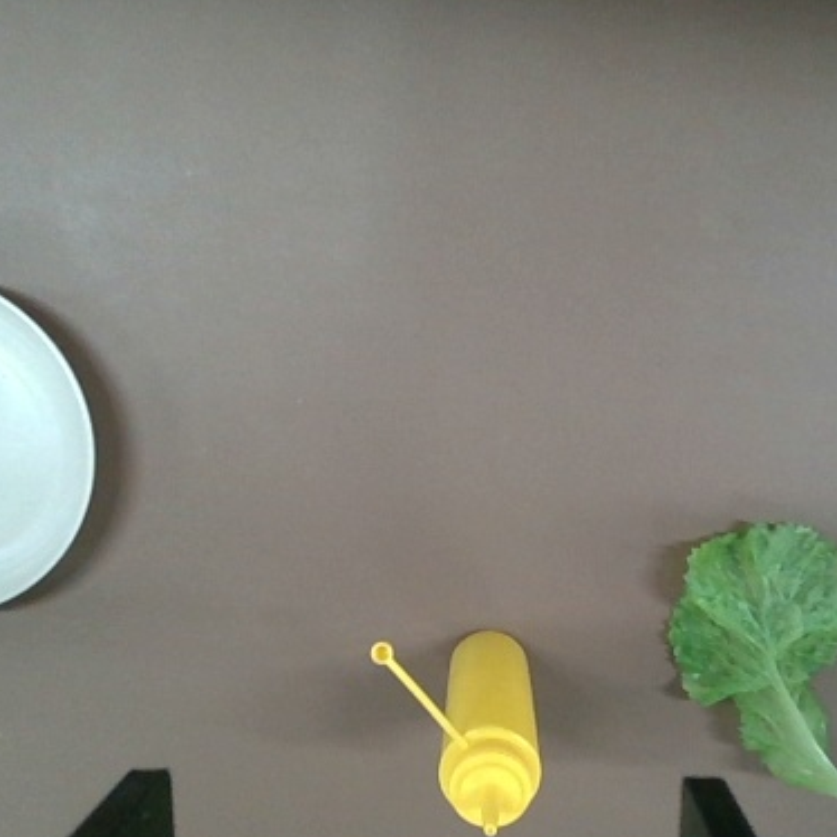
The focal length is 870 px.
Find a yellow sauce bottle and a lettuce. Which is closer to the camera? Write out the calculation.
Yellow sauce bottle: at (488, 721), depth: about 41.1 cm
Lettuce: at (766, 612), depth: about 51.3 cm
Compare the depths: 41.1 < 51.3
Closer: yellow sauce bottle
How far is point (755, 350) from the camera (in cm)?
50.7
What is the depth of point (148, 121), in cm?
48.3
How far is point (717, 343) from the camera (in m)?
0.51
